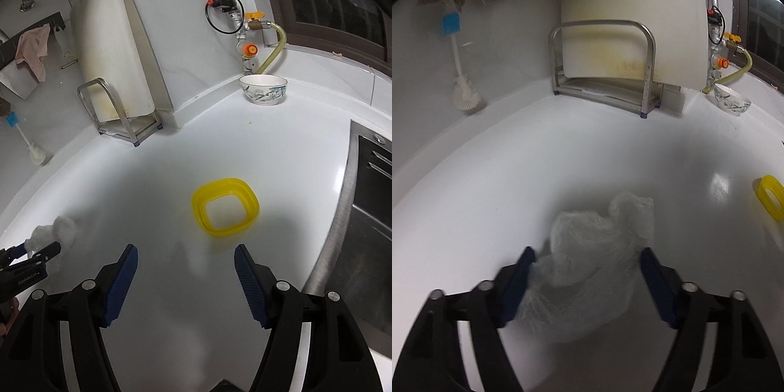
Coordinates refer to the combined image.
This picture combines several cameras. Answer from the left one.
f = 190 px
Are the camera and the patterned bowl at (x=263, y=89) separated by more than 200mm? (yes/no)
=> yes
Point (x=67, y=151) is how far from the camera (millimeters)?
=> around 429mm
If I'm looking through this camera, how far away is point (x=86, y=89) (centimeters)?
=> around 36.7cm
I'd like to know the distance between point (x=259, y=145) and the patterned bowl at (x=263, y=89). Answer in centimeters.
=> around 15.7cm
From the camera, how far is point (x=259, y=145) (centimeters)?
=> around 28.9cm
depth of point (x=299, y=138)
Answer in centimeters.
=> around 28.5cm
